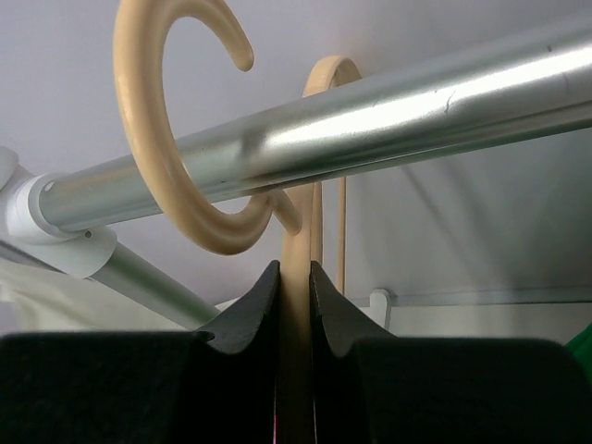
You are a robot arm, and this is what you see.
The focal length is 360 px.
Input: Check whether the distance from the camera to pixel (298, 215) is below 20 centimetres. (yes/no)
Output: yes
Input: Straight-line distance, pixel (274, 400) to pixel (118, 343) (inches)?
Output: Close to 2.9 inches.
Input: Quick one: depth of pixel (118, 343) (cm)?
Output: Looks like 3.4 centimetres.
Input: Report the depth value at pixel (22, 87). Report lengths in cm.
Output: Pixel (22, 87) sits about 36.5 centimetres away.
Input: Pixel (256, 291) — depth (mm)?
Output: Roughly 108 millimetres.
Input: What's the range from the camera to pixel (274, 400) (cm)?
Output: Somewhere near 9.8 centimetres.
